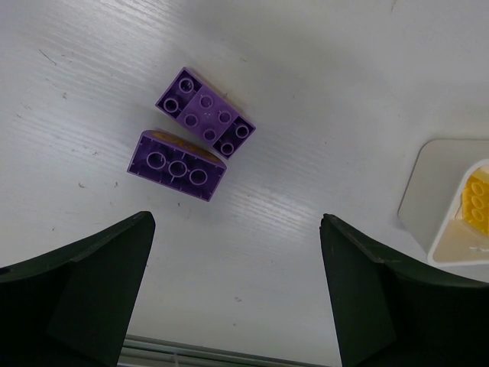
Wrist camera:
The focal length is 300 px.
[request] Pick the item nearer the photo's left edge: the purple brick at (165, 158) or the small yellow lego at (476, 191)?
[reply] the purple brick
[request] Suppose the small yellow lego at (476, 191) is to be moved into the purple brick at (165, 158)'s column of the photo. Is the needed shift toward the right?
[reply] no
